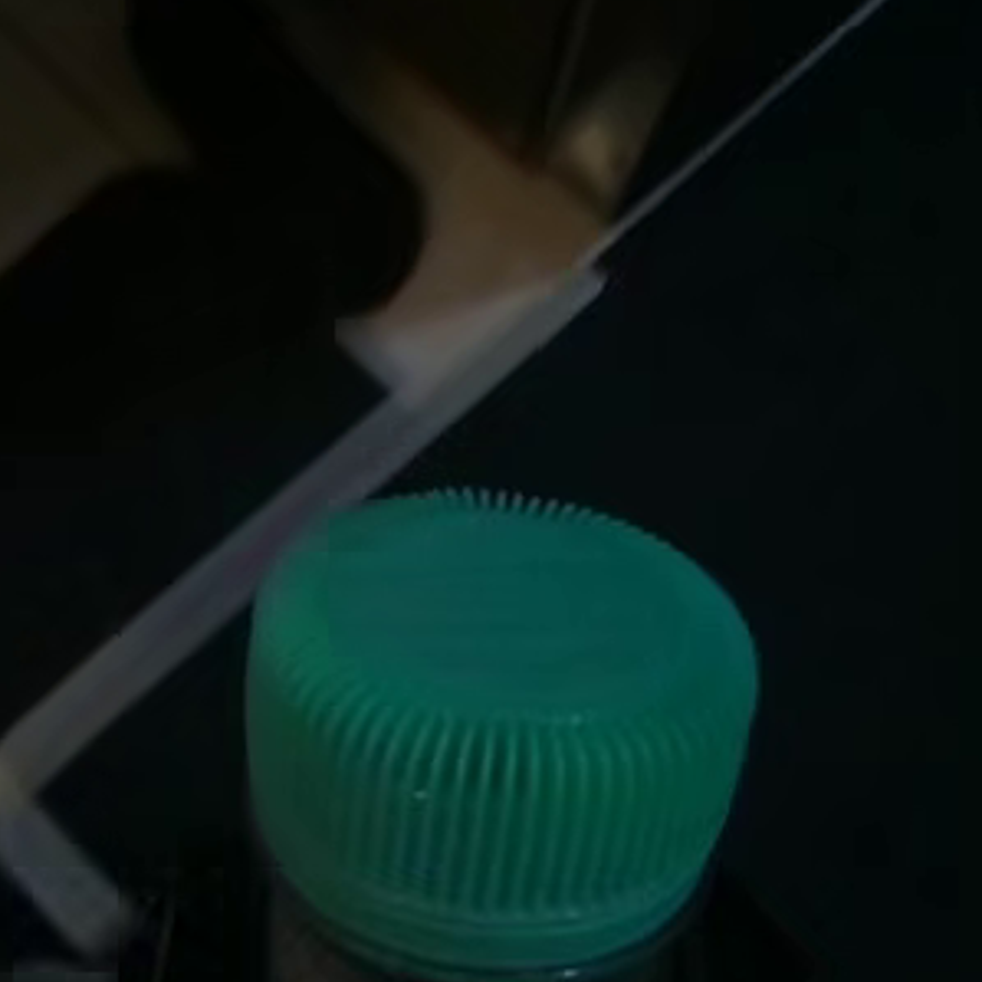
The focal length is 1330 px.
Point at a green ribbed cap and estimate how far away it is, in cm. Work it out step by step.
Location: (500, 684)
Edge pixels: (247, 700), (732, 781)
Apparent size = √((732 - 247)² + (781 - 700)²) = 492 px
Real size ≈ 2.6 cm
Distance = focal length · real size / apparent size = 1330 · 2.6 / 492 = 7.0 cm
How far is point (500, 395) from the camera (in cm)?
67.2
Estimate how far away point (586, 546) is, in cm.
7.9
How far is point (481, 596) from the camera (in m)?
0.07
